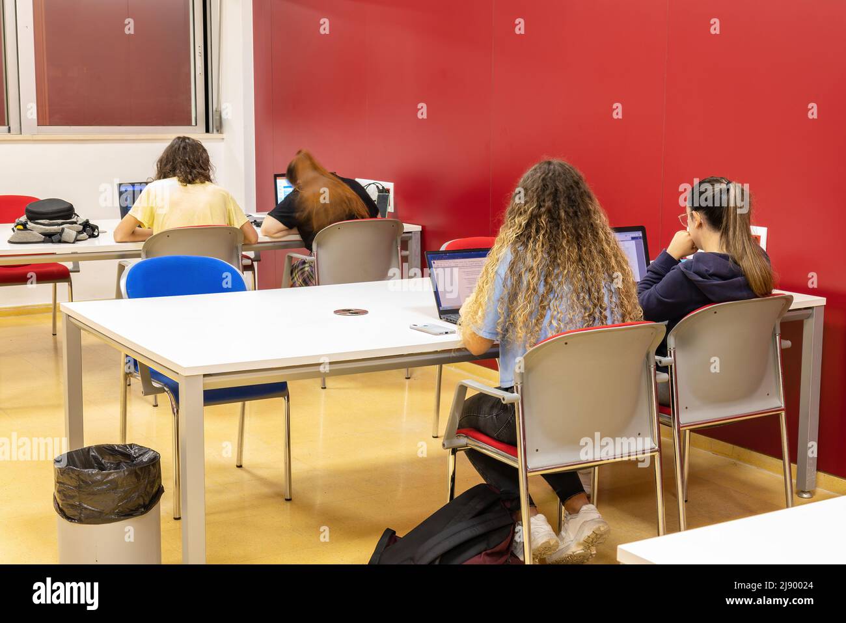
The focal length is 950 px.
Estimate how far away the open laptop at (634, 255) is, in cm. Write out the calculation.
Endpoints: (615, 227), (639, 282)
Physical span ≈ 23.5 cm
Span in the image = √((639 − 615)² + (282 − 227)²) = 60 px
Depth = focal length × physical span / span in the image = 950 × 23.5 / 60 = 372.1 cm
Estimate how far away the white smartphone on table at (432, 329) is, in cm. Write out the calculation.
Endpoints: (410, 326), (454, 333)
Physical span ≈ 13.6 cm
Span in the image = √((454 − 410)² + (333 − 326)²) = 45 px
Depth = focal length × physical span / span in the image = 950 × 13.6 / 45 = 287.1 cm
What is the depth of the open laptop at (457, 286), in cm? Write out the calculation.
Endpoints: (455, 249), (455, 324)
Physical span ≈ 25.5 cm
Span in the image = 324 − 249 = 75 px
Depth = focal length × physical span / span in the image = 950 × 25.5 / 75 = 323.0 cm
